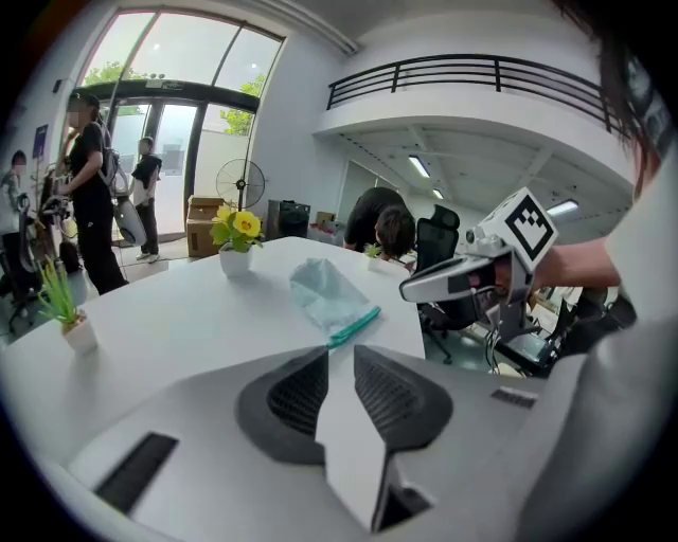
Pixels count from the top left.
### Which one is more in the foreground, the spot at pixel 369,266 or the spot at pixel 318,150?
The spot at pixel 369,266.

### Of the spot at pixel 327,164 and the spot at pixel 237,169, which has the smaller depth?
The spot at pixel 237,169.

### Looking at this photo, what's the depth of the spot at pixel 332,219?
Roughly 12.3 ft.

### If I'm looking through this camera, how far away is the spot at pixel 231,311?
Roughly 0.8 ft.

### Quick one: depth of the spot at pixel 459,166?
Roughly 8.8 ft.

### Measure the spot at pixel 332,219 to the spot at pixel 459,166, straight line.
Roughly 10.5 ft.

